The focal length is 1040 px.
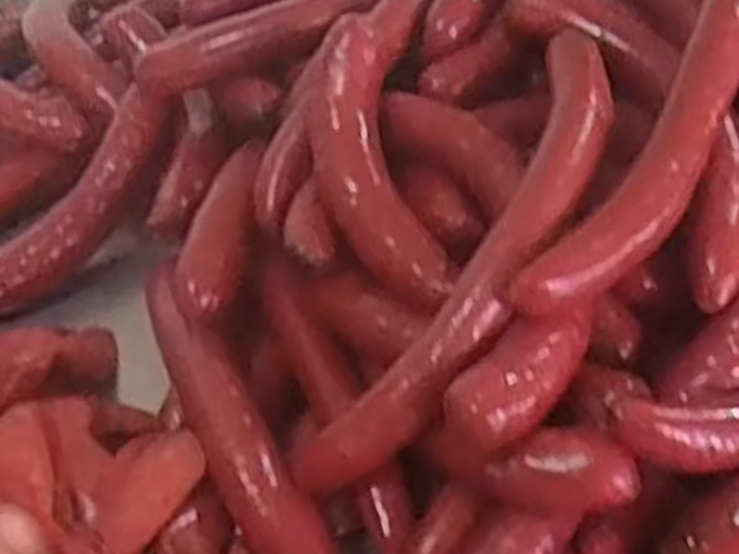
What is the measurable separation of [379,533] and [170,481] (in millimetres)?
111

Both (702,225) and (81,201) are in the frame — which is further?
(81,201)

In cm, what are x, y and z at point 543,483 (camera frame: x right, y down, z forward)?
(8.3, 9.8, 49.0)

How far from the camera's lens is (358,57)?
2.011ft

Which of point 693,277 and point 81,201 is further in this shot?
point 81,201

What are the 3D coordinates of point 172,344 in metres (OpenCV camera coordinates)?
(-0.114, 0.039, 0.623)

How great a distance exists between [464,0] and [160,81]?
224 millimetres

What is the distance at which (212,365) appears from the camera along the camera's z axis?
23.41 inches

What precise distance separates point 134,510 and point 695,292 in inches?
12.10

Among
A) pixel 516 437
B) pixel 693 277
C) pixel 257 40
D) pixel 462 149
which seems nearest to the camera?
pixel 516 437

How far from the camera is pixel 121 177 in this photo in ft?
2.454

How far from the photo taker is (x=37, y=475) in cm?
53.2

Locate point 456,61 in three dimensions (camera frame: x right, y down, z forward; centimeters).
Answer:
(5.5, -13.4, 64.8)

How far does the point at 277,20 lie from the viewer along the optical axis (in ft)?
2.357

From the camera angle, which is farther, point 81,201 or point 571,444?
point 81,201

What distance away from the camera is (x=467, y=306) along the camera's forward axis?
510 mm

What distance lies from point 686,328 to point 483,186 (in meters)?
0.142

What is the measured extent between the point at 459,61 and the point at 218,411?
259 mm

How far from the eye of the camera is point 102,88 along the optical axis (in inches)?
31.91

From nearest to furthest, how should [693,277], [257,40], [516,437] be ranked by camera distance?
[516,437] < [693,277] < [257,40]

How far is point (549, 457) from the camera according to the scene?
49.0cm

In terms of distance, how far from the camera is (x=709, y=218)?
0.544m

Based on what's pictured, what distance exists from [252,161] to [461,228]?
0.442ft
